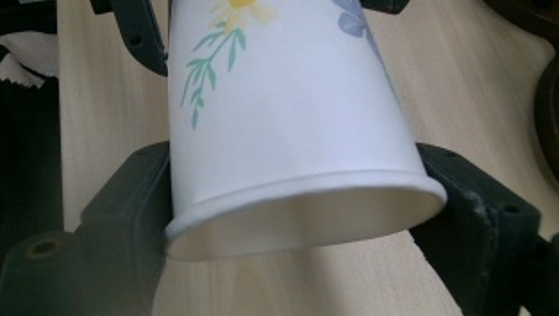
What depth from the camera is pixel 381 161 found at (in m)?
0.064

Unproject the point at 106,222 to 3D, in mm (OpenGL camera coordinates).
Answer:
(-29, -11, -62)

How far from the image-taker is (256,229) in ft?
0.231

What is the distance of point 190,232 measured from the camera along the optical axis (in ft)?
0.213

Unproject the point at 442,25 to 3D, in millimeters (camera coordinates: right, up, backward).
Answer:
(80, 65, -193)

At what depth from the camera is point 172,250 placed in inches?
2.81

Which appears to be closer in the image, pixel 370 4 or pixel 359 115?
pixel 359 115

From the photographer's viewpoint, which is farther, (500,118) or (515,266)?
(500,118)

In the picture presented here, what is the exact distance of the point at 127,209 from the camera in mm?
64

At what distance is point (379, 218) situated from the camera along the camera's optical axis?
78mm

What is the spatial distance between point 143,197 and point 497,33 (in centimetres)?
19.3

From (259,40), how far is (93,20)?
159 mm

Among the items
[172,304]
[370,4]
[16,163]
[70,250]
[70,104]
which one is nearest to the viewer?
[70,250]

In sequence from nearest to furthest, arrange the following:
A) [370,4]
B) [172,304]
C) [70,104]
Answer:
[370,4] < [172,304] < [70,104]

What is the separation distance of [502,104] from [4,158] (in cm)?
28.7

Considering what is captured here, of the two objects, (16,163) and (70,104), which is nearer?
(70,104)

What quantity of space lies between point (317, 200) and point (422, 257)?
117mm

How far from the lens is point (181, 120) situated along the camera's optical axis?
7.1 centimetres

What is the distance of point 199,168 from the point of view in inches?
2.57

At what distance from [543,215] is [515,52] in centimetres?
7.8

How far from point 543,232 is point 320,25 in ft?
0.486

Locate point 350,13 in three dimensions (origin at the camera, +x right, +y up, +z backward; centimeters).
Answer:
(1.4, 2.8, -7.6)

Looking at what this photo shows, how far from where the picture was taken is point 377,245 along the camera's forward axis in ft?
0.532
